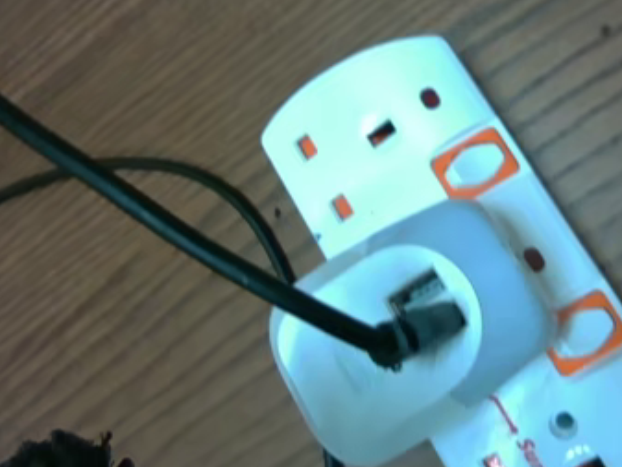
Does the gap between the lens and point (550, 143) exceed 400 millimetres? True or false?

False

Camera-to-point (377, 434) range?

140 millimetres

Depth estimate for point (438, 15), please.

195 millimetres

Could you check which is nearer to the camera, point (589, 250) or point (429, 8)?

Point (589, 250)

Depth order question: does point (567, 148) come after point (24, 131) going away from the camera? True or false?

True

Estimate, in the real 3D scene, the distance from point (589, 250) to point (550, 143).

35 millimetres

